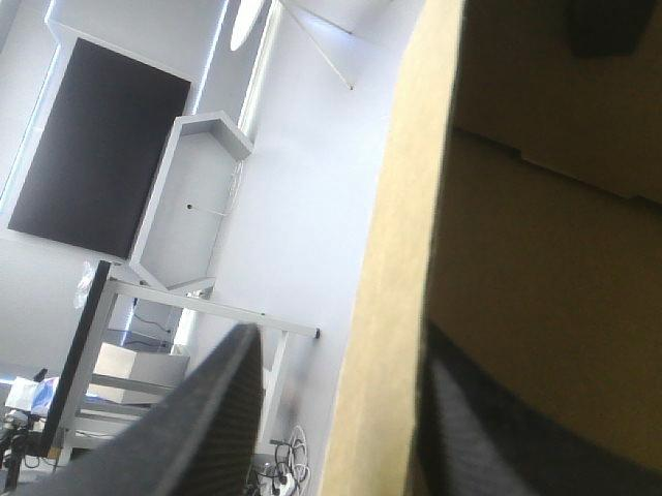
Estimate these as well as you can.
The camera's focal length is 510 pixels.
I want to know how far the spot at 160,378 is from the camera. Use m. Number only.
5.029
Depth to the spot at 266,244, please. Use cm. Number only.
393.4
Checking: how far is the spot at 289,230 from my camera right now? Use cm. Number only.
356.0
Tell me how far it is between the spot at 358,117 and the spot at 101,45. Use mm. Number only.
3616
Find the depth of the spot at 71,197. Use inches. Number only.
202.4
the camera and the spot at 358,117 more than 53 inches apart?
yes
